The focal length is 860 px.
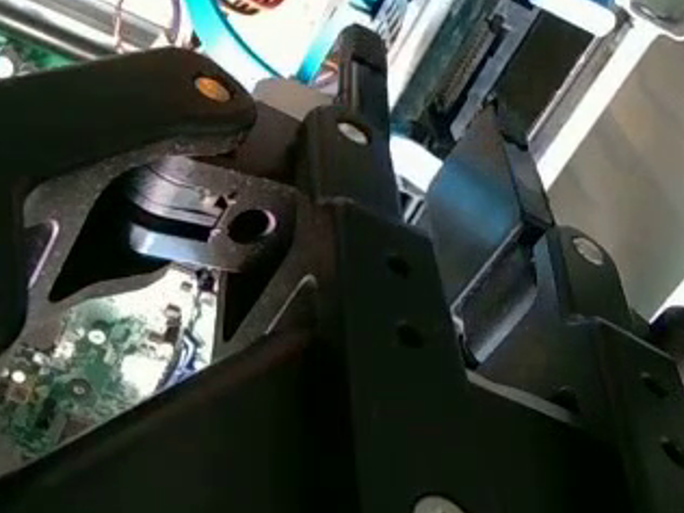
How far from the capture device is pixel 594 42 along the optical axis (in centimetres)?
17.1

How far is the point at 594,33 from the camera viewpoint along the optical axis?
0.530 ft

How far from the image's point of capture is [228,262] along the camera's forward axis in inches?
4.43

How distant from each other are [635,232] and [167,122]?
0.19m

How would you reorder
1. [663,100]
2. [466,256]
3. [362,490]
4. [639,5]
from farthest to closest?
[663,100] → [639,5] → [466,256] → [362,490]

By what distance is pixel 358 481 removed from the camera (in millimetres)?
66

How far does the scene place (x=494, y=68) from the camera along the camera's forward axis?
6.86 inches

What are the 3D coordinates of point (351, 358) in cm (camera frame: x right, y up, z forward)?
(0.1, -0.9, 7.7)

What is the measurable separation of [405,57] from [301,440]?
119 mm

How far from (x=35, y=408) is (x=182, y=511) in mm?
373

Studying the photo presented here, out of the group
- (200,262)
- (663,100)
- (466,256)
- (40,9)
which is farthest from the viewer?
(40,9)

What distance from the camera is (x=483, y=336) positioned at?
0.13 m

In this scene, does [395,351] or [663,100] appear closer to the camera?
[395,351]

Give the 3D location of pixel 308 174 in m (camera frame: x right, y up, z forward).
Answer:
(-0.004, 0.011, 0.108)

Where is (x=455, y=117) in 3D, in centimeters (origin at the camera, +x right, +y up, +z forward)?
(2.4, 3.0, 18.0)

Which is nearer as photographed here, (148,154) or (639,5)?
(148,154)

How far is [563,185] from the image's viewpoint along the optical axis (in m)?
0.31

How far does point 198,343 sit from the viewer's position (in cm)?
38.9

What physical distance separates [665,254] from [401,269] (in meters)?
0.16

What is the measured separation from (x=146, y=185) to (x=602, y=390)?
5.7 cm

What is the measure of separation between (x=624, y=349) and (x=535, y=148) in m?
0.10

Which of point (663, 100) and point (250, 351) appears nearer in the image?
point (250, 351)

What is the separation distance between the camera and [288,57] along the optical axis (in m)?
0.32
